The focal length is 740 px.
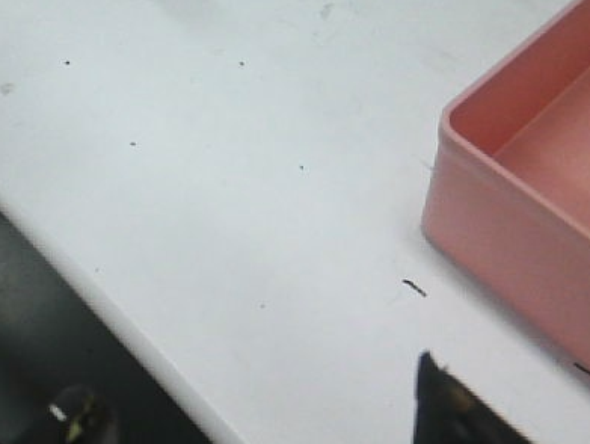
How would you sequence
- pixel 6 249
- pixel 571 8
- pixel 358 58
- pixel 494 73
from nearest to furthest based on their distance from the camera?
pixel 494 73 → pixel 571 8 → pixel 358 58 → pixel 6 249

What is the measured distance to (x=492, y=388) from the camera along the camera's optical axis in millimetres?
400

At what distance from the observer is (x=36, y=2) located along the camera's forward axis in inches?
20.32

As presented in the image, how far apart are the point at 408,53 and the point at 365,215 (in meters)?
0.133

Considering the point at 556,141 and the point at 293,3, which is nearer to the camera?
the point at 556,141

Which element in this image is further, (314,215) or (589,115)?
(589,115)

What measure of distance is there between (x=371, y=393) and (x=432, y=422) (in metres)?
0.300

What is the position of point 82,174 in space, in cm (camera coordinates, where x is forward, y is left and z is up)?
(44.8, 13.0, 2.9)

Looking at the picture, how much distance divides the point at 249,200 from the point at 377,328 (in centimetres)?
10.9

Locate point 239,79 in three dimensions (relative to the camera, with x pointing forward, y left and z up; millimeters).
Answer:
(495, 37, 95)

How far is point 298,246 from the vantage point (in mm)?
435

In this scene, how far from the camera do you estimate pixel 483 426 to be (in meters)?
0.095

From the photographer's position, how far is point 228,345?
40.1cm

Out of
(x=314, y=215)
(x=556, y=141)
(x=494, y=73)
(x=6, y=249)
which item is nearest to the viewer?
(x=494, y=73)

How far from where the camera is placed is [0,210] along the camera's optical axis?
443 mm

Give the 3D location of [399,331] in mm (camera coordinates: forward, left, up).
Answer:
(413, -57, -60)

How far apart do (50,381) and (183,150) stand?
780 mm

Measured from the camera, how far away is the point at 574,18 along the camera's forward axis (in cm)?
41.1

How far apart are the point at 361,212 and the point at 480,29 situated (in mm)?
174

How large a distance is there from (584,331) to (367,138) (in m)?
0.174

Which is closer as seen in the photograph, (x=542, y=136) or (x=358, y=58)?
(x=542, y=136)

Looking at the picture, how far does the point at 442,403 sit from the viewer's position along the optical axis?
0.332ft

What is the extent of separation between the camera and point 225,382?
15.38 inches
